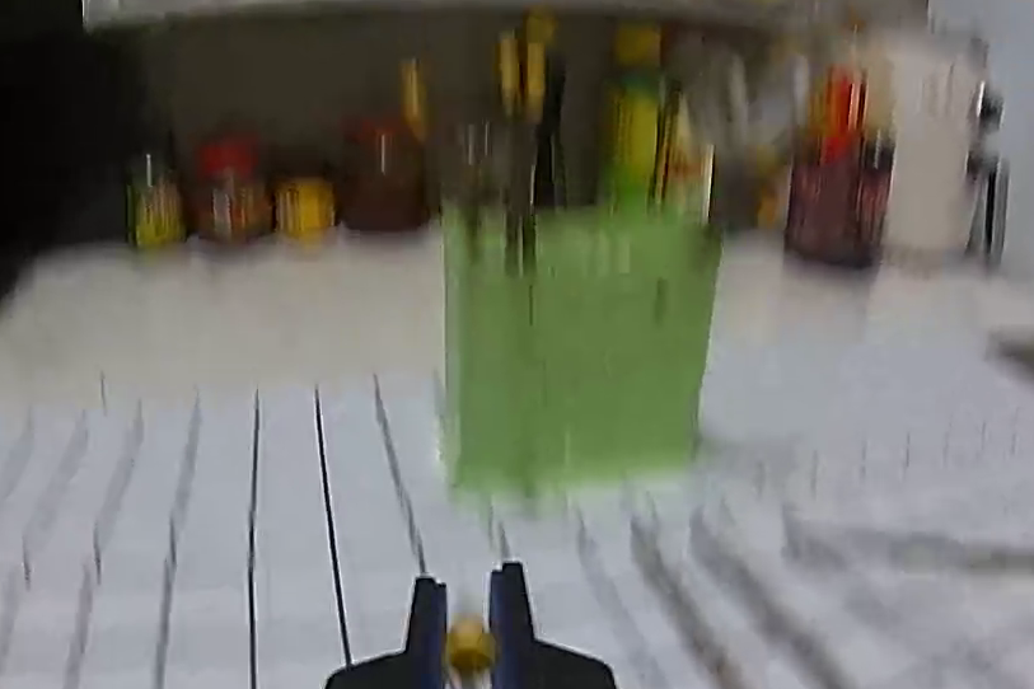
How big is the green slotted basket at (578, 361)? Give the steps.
True span ≈ 15.7 cm
Edges: (582, 210), (582, 482)
Apparent span = 482 - 210 = 272 px
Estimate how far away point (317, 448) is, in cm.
45.5
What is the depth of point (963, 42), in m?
0.71
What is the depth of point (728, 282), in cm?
74.0
